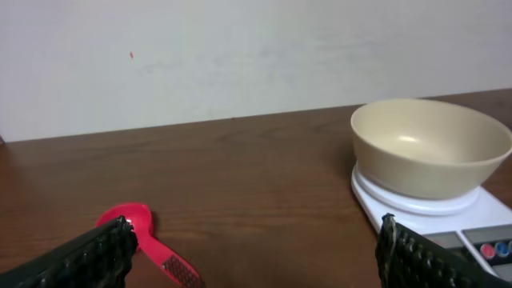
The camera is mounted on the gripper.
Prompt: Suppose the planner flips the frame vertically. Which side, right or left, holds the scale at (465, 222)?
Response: right

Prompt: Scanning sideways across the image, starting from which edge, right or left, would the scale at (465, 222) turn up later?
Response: left

